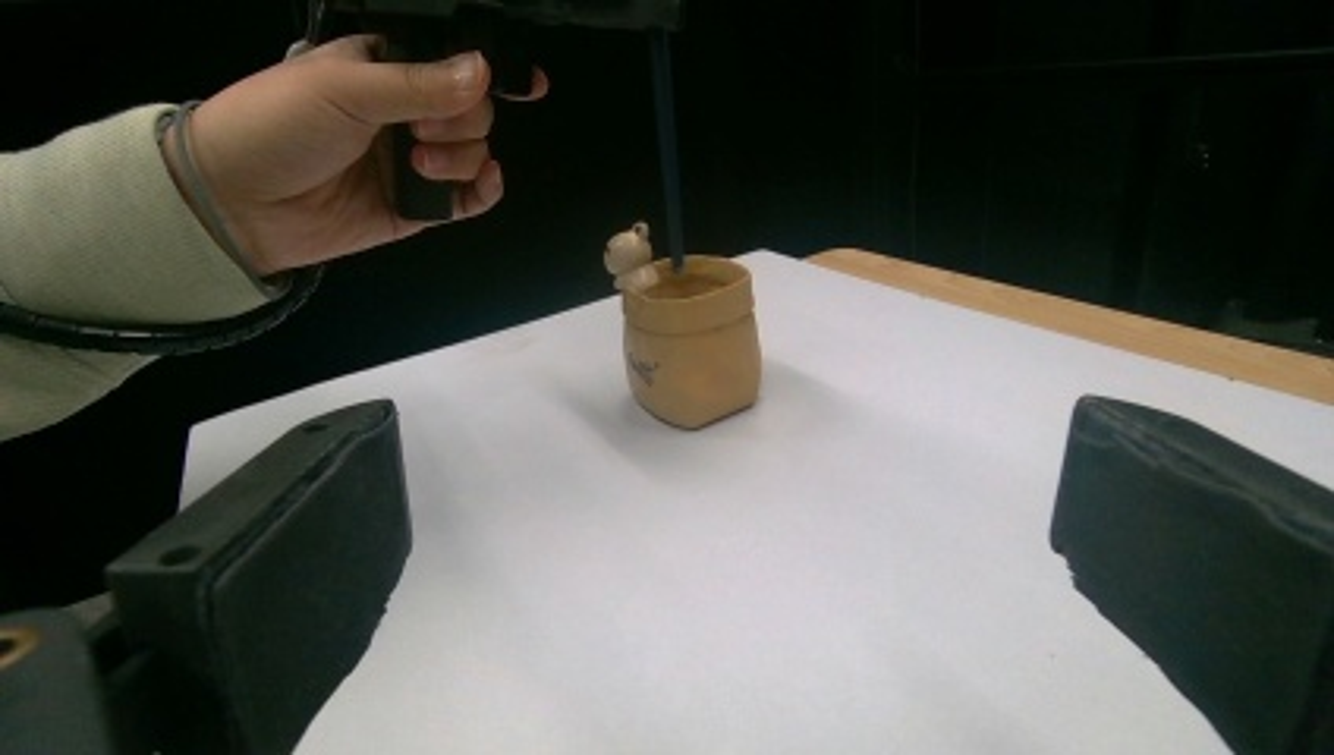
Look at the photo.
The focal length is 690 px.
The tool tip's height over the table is 13.6 cm.
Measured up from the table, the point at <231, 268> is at 13.5 cm.
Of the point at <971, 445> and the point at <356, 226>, the point at <356, 226> is higher.
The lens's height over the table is 19.2 cm.
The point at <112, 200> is 16.7 cm above the table.
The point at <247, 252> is 13.9 cm above the table.
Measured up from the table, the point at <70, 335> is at 12.1 cm.
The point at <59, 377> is 10.2 cm above the table.
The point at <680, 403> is 1.8 cm above the table.
